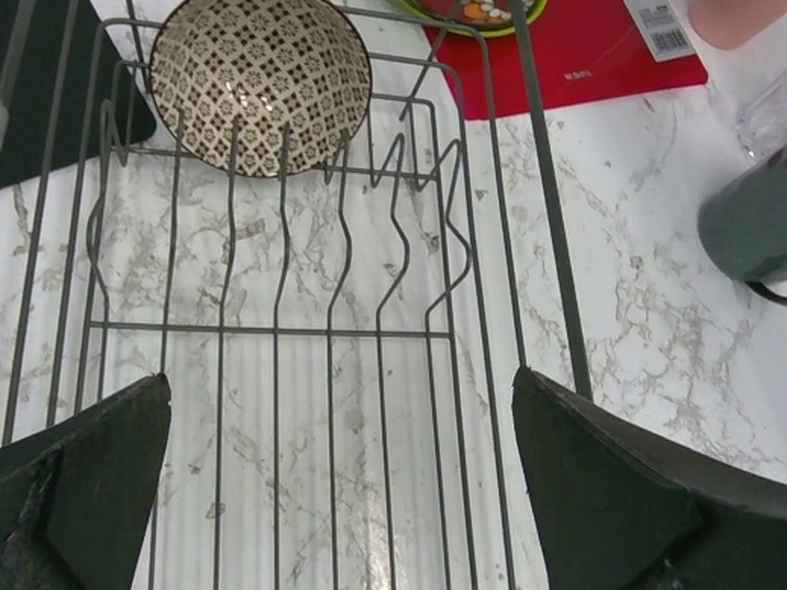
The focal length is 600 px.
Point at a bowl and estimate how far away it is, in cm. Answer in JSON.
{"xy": [255, 55], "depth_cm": 30.7}
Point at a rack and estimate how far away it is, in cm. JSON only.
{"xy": [332, 331], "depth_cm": 36.3}
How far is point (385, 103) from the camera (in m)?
0.43
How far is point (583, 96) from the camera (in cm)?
47.4
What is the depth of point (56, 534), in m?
0.09
